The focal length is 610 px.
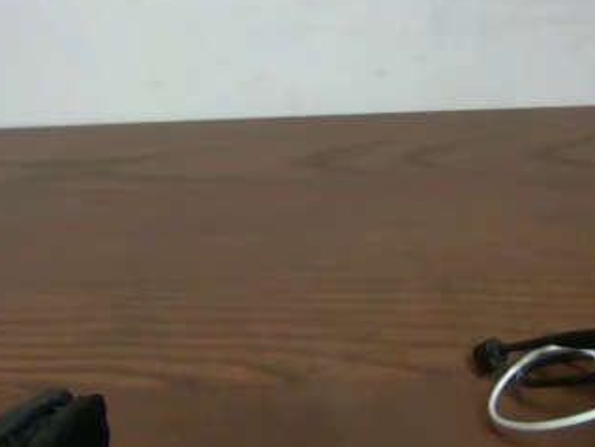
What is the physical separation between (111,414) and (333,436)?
0.112m

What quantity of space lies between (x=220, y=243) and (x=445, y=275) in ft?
0.517

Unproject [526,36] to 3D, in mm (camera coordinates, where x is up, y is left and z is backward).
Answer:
(173, -212, -540)

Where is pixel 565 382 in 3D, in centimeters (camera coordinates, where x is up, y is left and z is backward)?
(-7.8, -13.1, -28.5)

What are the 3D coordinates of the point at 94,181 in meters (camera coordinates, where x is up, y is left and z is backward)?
(0.035, 0.167, -0.530)

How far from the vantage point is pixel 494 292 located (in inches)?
14.17

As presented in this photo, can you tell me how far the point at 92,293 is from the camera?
399mm

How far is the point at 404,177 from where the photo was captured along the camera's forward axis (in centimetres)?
48.6

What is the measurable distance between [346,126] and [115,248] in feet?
0.803

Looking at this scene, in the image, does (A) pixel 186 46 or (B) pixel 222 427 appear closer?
(B) pixel 222 427

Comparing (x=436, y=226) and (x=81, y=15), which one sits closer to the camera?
(x=436, y=226)

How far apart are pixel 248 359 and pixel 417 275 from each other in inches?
4.64

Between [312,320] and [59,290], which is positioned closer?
[312,320]

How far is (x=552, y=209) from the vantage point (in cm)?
42.6

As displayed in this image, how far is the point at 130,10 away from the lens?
57.1cm

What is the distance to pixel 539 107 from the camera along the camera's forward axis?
57.5cm

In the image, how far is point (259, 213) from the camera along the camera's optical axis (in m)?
0.463

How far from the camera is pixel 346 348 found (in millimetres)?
335

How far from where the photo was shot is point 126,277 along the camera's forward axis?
411mm

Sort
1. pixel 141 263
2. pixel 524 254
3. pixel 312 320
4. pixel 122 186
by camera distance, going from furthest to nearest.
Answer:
pixel 122 186
pixel 141 263
pixel 524 254
pixel 312 320

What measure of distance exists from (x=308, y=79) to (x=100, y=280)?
0.282 metres

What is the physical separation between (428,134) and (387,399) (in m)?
0.308

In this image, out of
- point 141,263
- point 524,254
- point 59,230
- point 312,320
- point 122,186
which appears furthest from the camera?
point 122,186
